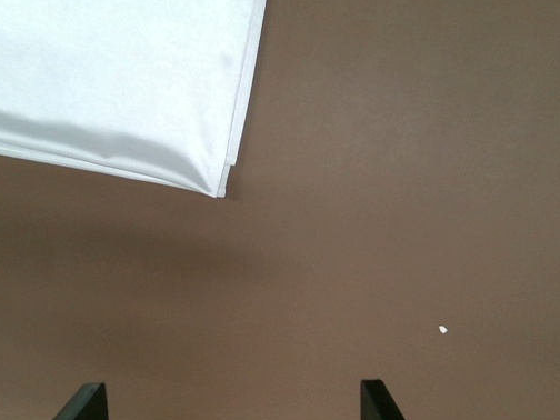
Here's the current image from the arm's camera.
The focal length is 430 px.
Operator: What's the distance to pixel [347, 370] from the camera position? Answer in centimeters.
Robot: 52.7 centimeters
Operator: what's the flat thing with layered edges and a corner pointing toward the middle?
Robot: it looks like a folded white cloth or napkin.
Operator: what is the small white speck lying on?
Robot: on the plain brown surface
Operator: For this image, determine the depth of pixel [505, 91]. Answer in centimeters.
Robot: 48.4 centimeters
Operator: The tiny white crumb seen at [443, 329] is how far from the camera? Answer in centimeters.
Robot: 52.0 centimeters
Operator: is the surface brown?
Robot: yes, it's brown
Operator: distance pixel [216, 360] and the tiny white crumb seen at [443, 329]
Answer in centimeters.
Robot: 28.1 centimeters
